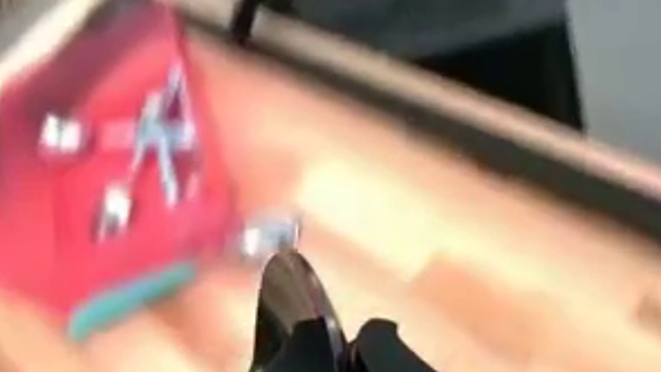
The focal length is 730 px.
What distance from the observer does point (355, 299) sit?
46.9cm

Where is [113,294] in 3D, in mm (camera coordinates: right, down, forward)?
(-163, 81, 528)

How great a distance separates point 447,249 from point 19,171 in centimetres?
38.5

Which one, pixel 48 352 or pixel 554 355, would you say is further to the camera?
pixel 48 352

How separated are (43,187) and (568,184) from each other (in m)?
0.446

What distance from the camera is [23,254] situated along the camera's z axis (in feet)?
1.851

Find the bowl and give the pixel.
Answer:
(294, 299)

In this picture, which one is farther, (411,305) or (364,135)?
(364,135)

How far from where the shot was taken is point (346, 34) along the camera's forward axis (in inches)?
42.08

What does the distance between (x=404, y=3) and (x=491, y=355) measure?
738 millimetres

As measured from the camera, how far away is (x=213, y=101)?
0.641 m

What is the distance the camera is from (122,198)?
0.590m

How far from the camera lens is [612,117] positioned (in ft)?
5.062

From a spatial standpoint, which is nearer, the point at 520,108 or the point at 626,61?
the point at 520,108

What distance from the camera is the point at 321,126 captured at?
0.575 meters

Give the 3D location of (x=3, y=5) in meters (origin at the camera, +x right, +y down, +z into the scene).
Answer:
(-1.326, -0.729, 2.880)

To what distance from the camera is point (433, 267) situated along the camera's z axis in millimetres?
463
